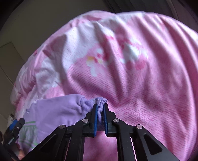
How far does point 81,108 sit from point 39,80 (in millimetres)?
247

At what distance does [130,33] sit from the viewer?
0.402 feet

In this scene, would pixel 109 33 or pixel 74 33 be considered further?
pixel 74 33

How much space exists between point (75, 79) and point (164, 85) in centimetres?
17.6

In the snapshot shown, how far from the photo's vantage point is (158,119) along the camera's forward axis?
0.081 meters

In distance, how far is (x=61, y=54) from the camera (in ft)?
0.607

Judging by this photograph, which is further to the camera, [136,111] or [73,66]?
[73,66]

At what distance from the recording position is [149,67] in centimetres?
10.3

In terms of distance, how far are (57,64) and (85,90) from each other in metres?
0.151

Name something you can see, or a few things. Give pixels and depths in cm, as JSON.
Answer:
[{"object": "sweatshirt", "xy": [52, 111], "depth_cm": 15.7}, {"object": "ribbed cuff", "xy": [98, 101], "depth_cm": 12.1}, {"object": "pink blanket", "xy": [136, 74], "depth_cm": 10.8}]

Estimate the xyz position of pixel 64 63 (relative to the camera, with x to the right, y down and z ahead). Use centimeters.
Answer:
(-9.2, -5.6, 17.5)

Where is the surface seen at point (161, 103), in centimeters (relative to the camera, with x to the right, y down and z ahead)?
(9.5, 2.8, 8.6)

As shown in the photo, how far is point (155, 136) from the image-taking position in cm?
6.9

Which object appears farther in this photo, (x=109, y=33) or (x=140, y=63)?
(x=109, y=33)

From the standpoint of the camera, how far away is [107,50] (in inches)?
5.40

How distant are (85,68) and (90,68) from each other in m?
0.013

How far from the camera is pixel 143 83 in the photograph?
0.105 meters

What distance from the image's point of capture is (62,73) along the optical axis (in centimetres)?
19.7
